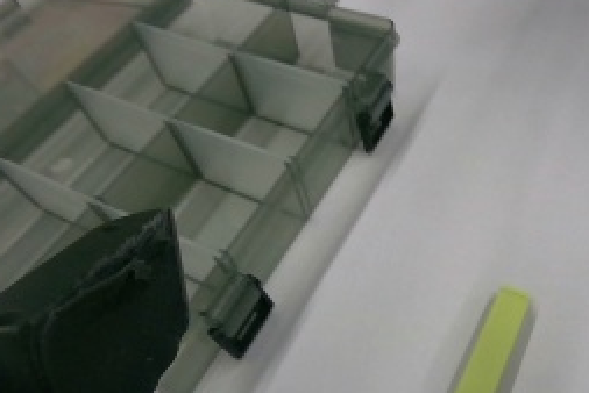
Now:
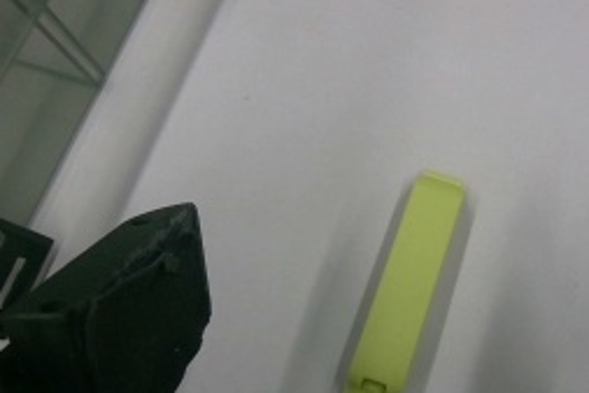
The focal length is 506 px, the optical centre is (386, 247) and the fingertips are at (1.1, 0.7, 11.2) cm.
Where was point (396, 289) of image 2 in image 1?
[485, 352]
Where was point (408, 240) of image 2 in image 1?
[492, 324]
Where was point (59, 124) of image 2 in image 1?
[283, 239]
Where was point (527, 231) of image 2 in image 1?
[572, 329]
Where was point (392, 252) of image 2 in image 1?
[481, 333]
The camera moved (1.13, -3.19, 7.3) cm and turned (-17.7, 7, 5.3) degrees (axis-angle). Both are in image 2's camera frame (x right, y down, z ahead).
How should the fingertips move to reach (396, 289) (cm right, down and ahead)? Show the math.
In image 1: (485, 352)
Lens distortion: small
Without the rotation = (485, 352) rotated by (17.7, -7, -5.3) degrees = (423, 187)
Parallax in y = 187 - 289 = -102 px
Pixels from centre = 187 - 247 = -60 px
Depth = (focal length * move down - pixels from centre * move ahead) / parallax = (506 * (-3.19) - (-60) * 7.3) / (-102) = (-1614.14 - (-438)) / (-102) = -1176.14 / (-102) = 11.5 cm
Right of the camera = (x - centre x) * depth / focal length = (396 - 386) * 11.5 / 506 = 0.2 cm
Down from the camera = (y - centre y) * depth / focal length = (289 - 247) * 11.5 / 506 = 1.0 cm
From the fingertips = (right, down, depth) - fingertips = (0.2, 1.0, 11.5) - (1.1, 0.7, 11.2) = (-0.9, 0.3, 0.3) cm
Between the fingers? yes
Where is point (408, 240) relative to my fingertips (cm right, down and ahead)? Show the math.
In image 1: (492, 324)
Lens distortion: small
Without the rotation = (492, 324) rotated by (17.7, -7, -5.3) degrees = (428, 159)
Parallax in y = 159 - 240 = -81 px
Pixels from centre = 159 - 247 = -88 px
Depth = (focal length * move down - pixels from centre * move ahead) / parallax = (506 * (-3.19) - (-88) * 7.3) / (-81) = (-1614.14 - (-642.4)) / (-81) = -971.74 / (-81) = 12.0 cm
Right of the camera = (x - centre x) * depth / focal length = (408 - 386) * 12.0 / 506 = 0.5 cm
Down from the camera = (y - centre y) * depth / focal length = (240 - 247) * 12.0 / 506 = -0.2 cm
From the fingertips = (right, down, depth) - fingertips = (0.5, -0.2, 12.0) - (1.1, 0.7, 11.2) = (-0.6, -0.9, 0.8) cm
Between the fingers? maybe
